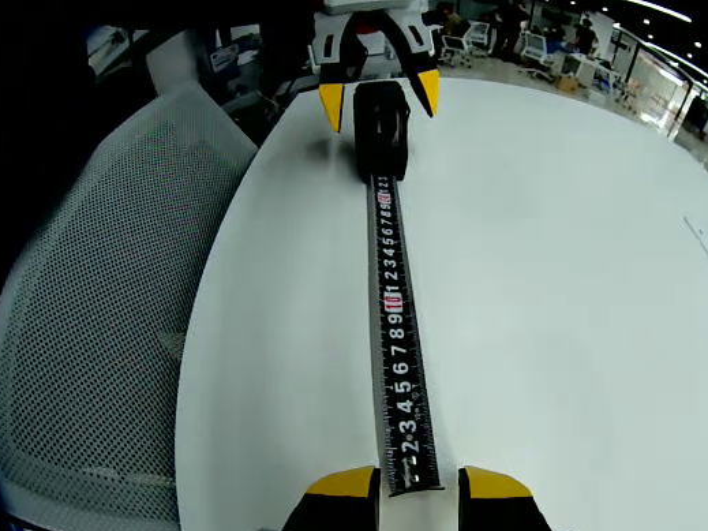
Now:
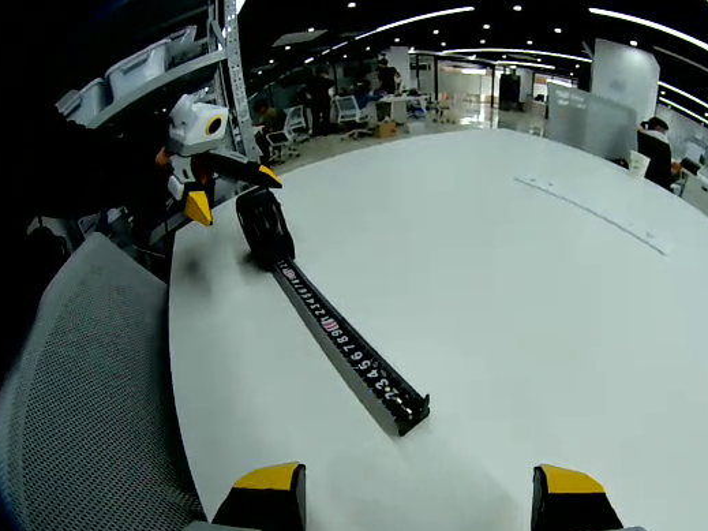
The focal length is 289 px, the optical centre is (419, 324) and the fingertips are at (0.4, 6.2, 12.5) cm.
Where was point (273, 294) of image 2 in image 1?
[356, 215]
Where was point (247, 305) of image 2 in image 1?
[324, 214]
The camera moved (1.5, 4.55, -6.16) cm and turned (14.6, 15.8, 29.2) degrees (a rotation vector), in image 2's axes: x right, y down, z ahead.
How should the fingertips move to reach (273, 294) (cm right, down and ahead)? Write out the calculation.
Match in image 1: (356, 215)
Lens distortion: significant, but it mostly cancels in the depth
Without the rotation = (356, 215) rotated by (-14.6, -15.8, -29.2) degrees = (241, 350)
Parallax in y = 350 - 294 = 56 px
Pixels from centre = 350 - 324 = 26 px
Depth = (focal length * move down - pixels from centre * move ahead) / parallax = (289 * 4.55 - 26 * (-6.16)) / 56 = (1314.95 - (-160.16)) / 56 = 1475.11 / 56 = 26.3 cm
Right of the camera ~ -14.7 cm
Down from the camera ~ -3.1 cm
Offset = (right, down, depth) - fingertips = (-14.7, -3.1, 26.3) - (0.4, 6.2, 12.5) = (-15.1, -9.3, 13.8) cm
If I closed now, would that point be between the fingertips? no
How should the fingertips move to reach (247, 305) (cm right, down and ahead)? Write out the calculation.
Match in image 1: (324, 214)
Lens distortion: significant, but it mostly cancels in the depth
Without the rotation = (324, 214) rotated by (-14.6, -15.8, -29.2) degrees = (204, 366)
Parallax in y = 366 - 305 = 61 px
Pixels from centre = 366 - 324 = 42 px
Depth = (focal length * move down - pixels from centre * move ahead) / parallax = (289 * 4.55 - 42 * (-6.16)) / 61 = (1314.95 - (-258.72)) / 61 = 1573.67 / 61 = 25.8 cm
Right of the camera ~ -17.6 cm
Down from the camera ~ -2.0 cm
Offset = (right, down, depth) - fingertips = (-17.6, -2.0, 25.8) - (0.4, 6.2, 12.5) = (-18.0, -8.2, 13.3) cm
If I closed now, would that point be between the fingertips? no
